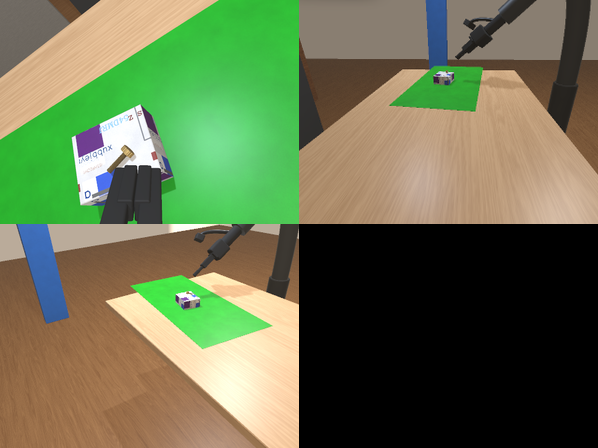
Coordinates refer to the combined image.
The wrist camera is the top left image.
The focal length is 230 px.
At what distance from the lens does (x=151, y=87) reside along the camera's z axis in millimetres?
271

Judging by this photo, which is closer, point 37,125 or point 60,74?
point 37,125

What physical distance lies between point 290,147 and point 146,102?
150 millimetres

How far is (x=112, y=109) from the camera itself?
11.07 inches

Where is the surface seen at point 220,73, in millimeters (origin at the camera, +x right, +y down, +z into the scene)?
(76, -42, 244)

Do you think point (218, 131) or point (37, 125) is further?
point (37, 125)

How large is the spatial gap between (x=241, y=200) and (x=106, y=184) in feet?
0.385

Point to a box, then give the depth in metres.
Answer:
(106, 150), 0.218 metres

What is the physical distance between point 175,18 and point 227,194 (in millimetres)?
222

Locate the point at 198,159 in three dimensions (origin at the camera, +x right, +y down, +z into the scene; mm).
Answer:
(47, 45, 219)

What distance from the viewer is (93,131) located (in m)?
0.232

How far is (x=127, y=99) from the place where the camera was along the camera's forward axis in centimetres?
27.7

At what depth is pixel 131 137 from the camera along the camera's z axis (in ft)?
0.700

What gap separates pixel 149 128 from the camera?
0.218 meters

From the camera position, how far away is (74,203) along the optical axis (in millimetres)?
252

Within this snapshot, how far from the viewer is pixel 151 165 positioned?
19.5 cm

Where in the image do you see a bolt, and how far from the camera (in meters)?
(121, 158), 0.200 meters

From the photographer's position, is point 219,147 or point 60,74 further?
point 60,74

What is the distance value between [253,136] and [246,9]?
15.3cm
